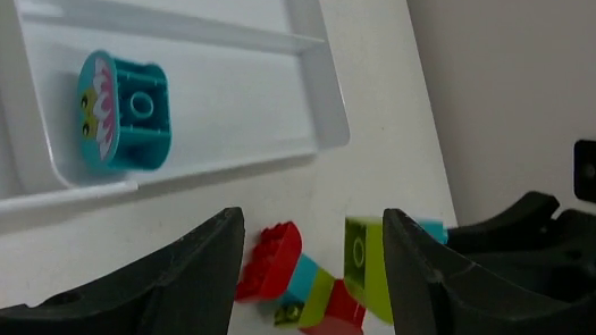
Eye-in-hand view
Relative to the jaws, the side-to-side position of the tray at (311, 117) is 1.7 cm left.
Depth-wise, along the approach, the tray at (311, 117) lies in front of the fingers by 22.5 cm.
